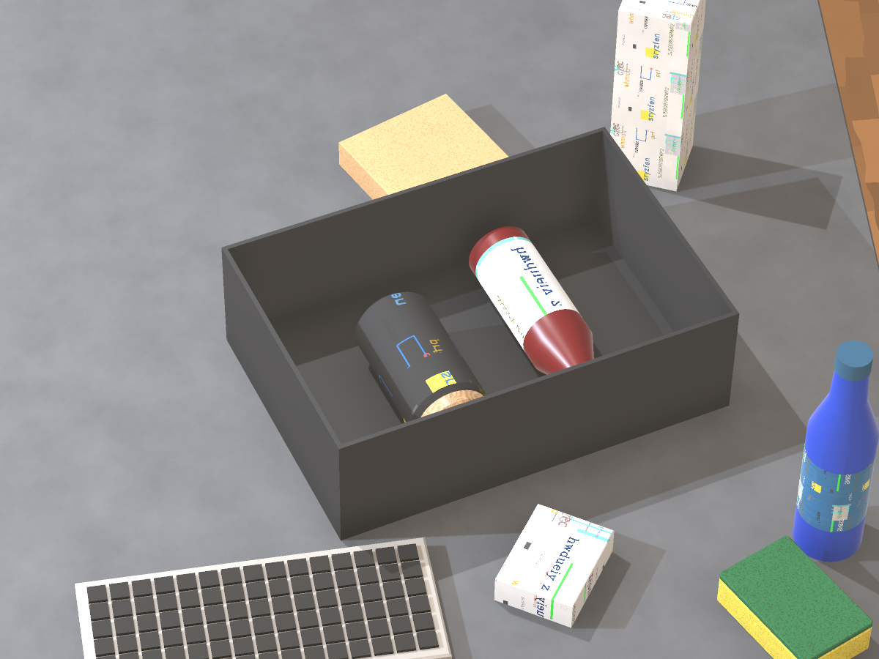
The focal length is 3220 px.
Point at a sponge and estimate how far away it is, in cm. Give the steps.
Location: (793, 605)
Endpoints: (760, 644), (828, 577)
Size in the image = √((828 − 760)² + (644 − 577)²) = 95 px
True size ≈ 8.1 cm
Distance = focal length × true size / size in the image = 3220 × 8.1 / 95 = 274.5 cm
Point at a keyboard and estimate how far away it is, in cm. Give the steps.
Location: (273, 608)
Endpoints: (83, 644), (438, 597)
Size in the image = √((438 − 83)² + (644 − 597)²) = 358 px
True size ≈ 30.0 cm
Distance = focal length × true size / size in the image = 3220 × 30.0 / 358 = 269.8 cm
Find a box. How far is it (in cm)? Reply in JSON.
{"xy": [657, 86], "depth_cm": 298.6}
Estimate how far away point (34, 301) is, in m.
2.97
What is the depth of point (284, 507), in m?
2.80
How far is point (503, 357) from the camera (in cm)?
292.2
